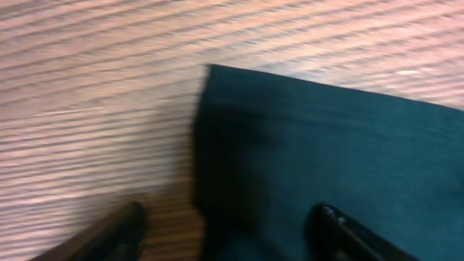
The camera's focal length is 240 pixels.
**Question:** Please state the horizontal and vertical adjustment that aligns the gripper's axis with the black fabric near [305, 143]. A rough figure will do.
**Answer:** 0.03m to the right / 0.02m up

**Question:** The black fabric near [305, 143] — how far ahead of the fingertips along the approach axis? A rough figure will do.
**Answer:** 0.02m

